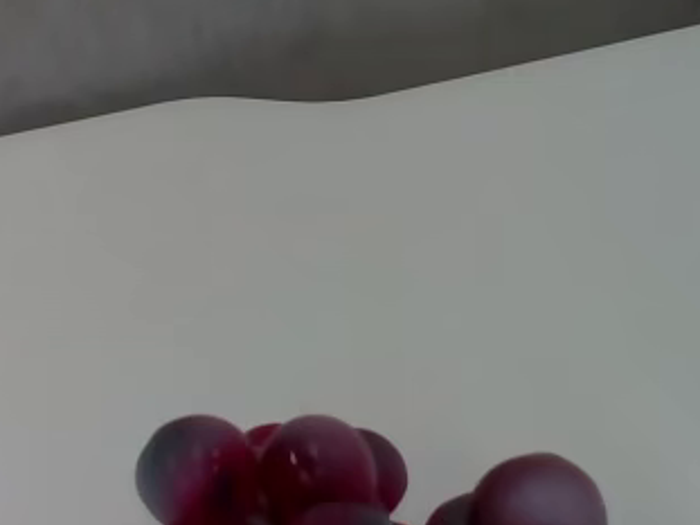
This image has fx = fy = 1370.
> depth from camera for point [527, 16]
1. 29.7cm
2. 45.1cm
2. 45.1cm
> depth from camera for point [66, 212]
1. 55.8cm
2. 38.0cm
2. 38.0cm
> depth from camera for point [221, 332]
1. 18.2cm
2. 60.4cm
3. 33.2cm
3. 33.2cm
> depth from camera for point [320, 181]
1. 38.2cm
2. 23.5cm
1. 38.2cm
